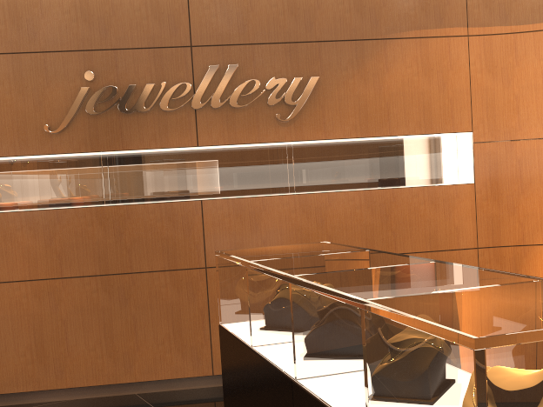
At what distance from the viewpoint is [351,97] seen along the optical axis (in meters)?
5.94

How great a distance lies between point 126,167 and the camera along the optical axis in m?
5.80

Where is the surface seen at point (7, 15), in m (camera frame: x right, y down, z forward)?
(-1.91, -1.36, 5.69)

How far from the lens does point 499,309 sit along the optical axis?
1801mm

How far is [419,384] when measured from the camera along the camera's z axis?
5.74 ft

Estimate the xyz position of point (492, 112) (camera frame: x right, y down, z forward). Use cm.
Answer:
(174, -71, 603)

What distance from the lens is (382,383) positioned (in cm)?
196

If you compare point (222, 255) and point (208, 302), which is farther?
point (208, 302)

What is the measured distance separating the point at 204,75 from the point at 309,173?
1.08m

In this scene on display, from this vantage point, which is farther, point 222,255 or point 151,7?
point 151,7

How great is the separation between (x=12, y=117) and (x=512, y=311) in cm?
472

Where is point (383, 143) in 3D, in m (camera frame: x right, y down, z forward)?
(0.87, -0.47, 5.97)

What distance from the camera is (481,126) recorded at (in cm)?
603

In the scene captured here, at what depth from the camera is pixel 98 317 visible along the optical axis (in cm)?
580

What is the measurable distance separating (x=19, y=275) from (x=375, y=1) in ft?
11.1

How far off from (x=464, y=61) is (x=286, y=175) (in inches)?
65.1

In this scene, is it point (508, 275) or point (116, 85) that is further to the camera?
point (116, 85)

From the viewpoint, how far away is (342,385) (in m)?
2.24

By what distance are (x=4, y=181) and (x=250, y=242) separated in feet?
6.08

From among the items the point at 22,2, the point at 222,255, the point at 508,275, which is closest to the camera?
the point at 508,275

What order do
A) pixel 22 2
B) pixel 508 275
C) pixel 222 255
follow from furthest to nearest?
pixel 22 2
pixel 222 255
pixel 508 275

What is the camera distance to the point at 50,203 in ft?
18.9

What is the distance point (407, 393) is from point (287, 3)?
14.8 feet
